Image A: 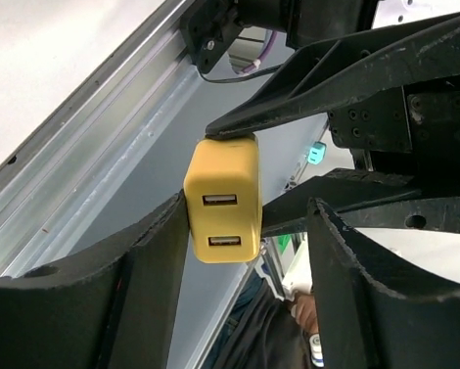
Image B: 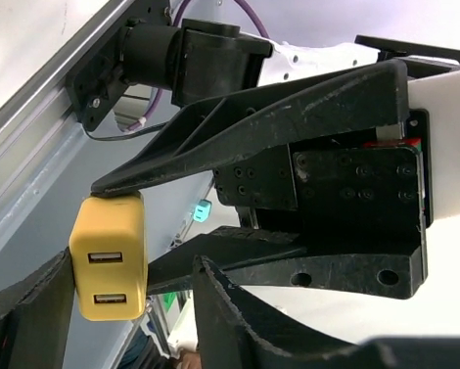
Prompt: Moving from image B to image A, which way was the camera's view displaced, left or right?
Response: Left

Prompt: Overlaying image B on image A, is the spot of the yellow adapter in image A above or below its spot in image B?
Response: Above

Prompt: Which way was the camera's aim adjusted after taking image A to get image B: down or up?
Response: Up

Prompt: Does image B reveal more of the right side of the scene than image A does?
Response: Yes

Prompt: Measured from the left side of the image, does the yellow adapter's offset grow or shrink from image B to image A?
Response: Grow

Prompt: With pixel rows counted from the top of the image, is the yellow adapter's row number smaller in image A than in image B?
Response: Yes

